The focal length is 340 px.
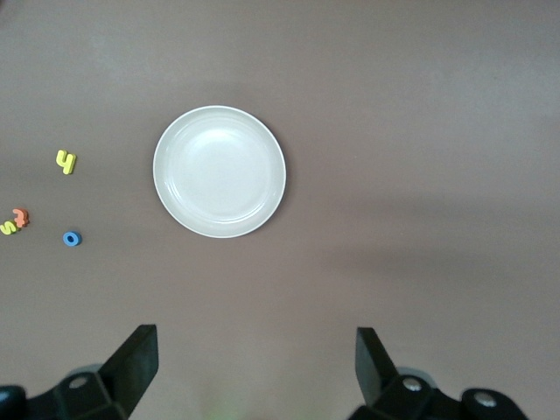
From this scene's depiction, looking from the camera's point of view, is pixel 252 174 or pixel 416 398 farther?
pixel 252 174

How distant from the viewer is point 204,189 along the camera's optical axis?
0.532 m

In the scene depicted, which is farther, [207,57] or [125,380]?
[207,57]

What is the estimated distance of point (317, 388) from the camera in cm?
62.6

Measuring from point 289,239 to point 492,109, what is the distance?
0.363m

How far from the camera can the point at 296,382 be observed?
624 millimetres

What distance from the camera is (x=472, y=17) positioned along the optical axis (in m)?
0.467

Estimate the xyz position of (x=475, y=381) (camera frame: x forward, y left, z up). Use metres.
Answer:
(0.611, -0.352, -0.311)

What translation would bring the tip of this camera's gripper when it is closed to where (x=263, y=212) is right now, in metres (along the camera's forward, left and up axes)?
(0.364, 0.018, 0.058)

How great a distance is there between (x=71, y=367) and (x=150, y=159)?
1.419 feet

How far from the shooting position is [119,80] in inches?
19.62

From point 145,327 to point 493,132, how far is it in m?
0.548

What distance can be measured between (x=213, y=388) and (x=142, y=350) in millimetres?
576

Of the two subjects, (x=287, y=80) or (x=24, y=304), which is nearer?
(x=287, y=80)

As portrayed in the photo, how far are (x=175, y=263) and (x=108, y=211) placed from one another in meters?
0.137

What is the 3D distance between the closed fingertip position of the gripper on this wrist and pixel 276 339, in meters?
0.468

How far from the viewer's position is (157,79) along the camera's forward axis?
497 millimetres

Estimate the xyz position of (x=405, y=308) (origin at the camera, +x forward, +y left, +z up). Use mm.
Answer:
(579, -212, -167)

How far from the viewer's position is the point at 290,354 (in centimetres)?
60.9

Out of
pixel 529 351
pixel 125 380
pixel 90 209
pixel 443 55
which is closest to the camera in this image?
pixel 125 380

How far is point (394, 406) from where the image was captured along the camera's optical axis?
9.5 centimetres

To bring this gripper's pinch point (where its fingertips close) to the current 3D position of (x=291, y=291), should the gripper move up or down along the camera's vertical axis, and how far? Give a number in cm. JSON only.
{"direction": "down", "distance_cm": 7.7}

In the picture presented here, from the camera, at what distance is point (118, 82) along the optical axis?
0.499m

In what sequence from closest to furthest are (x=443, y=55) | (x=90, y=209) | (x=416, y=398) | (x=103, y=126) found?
(x=416, y=398) < (x=443, y=55) < (x=103, y=126) < (x=90, y=209)

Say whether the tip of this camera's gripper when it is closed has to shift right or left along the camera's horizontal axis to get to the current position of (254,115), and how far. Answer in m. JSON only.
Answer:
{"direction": "left", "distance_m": 0.031}

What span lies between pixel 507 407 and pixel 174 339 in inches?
23.70

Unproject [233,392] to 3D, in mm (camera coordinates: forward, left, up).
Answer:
(633, 92, -341)
